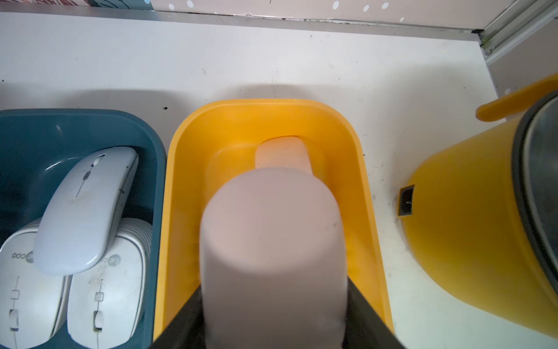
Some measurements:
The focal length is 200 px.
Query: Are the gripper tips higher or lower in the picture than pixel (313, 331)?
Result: higher
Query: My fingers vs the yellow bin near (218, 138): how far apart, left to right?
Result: 64 millimetres left
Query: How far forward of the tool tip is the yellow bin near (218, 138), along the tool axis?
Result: 134 millimetres
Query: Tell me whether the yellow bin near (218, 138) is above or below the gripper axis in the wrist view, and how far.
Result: 26 millimetres up
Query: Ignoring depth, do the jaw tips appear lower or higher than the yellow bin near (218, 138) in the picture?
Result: lower
